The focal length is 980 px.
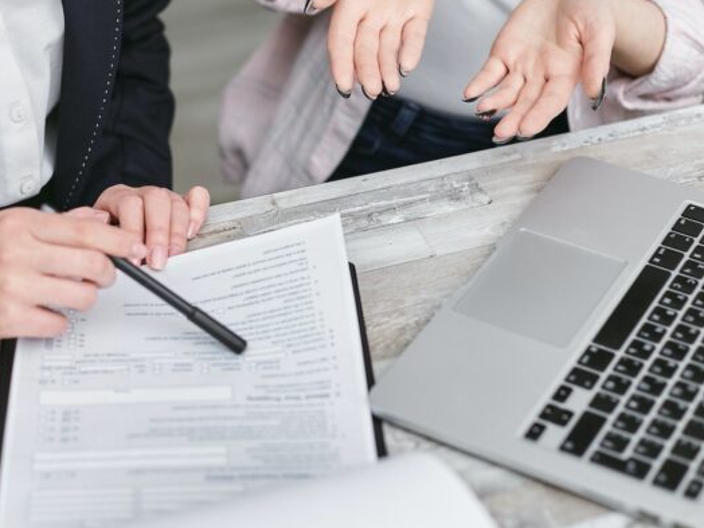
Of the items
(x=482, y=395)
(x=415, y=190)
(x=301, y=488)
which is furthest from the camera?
(x=415, y=190)

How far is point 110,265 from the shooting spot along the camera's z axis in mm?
743

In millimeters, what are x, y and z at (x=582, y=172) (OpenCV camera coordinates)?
(212, -84, 919)

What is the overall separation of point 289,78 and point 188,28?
1348 millimetres

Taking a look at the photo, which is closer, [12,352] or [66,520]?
[66,520]

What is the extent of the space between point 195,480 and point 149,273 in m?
0.23

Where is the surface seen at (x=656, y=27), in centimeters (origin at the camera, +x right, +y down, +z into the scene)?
(33, -25, 107)

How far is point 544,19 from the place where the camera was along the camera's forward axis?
1001 mm

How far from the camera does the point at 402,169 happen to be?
37.3 inches

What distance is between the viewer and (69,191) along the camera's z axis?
110 centimetres

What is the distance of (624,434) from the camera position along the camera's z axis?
2.16ft

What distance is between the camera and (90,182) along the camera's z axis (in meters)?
1.16

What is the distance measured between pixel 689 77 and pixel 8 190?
0.76 metres

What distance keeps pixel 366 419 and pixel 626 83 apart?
2.02ft

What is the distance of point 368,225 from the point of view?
88cm

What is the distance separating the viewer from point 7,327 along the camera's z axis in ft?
2.37

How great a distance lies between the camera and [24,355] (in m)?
0.73

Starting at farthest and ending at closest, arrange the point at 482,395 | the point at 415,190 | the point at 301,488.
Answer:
the point at 415,190, the point at 482,395, the point at 301,488

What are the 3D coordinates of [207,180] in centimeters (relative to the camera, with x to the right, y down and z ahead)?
(-32, -19, 218)

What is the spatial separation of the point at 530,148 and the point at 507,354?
0.31 metres

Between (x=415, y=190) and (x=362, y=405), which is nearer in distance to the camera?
(x=362, y=405)

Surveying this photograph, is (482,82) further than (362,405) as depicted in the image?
Yes

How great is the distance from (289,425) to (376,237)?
241 millimetres
